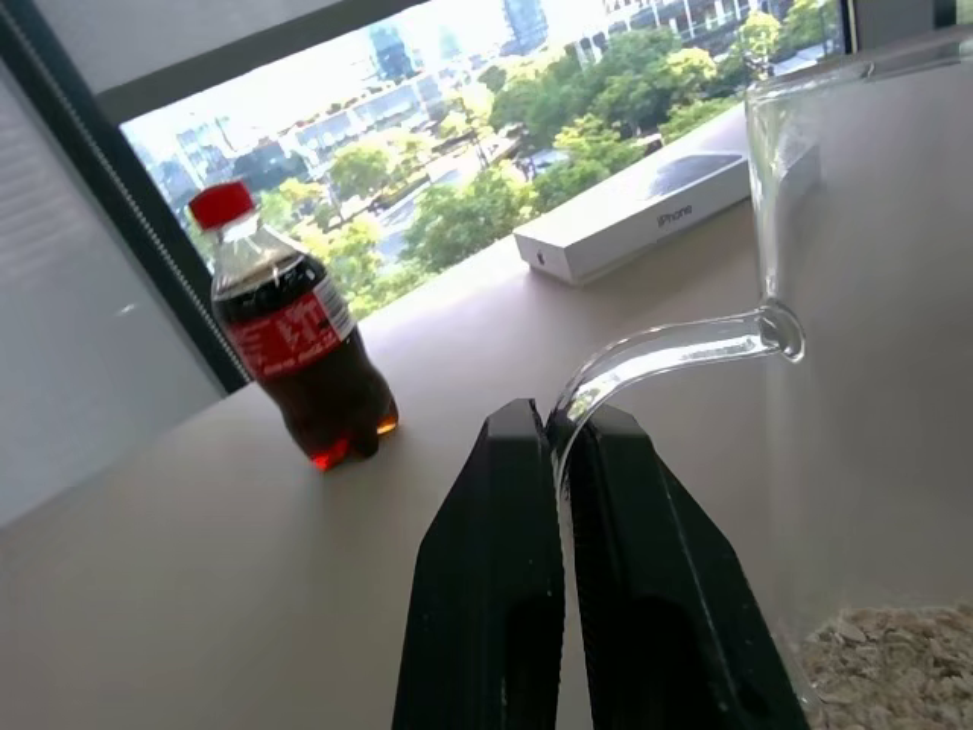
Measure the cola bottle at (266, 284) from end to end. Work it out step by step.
Real size ≈ 15.0 cm
Endpoints: (211, 188), (365, 457)
Size in the image = √((365 − 211)² + (457 − 188)²) = 310 px
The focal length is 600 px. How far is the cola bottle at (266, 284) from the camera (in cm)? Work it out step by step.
Depth = focal length × real size ÷ size in the image = 600 × 15.0 ÷ 310 = 29.0 cm
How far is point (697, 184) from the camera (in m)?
0.417
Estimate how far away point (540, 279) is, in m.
0.433
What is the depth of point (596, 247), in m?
0.410
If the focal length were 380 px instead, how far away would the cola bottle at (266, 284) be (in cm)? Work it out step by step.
Depth = focal length × real size ÷ size in the image = 380 × 15.0 ÷ 310 = 18.4 cm
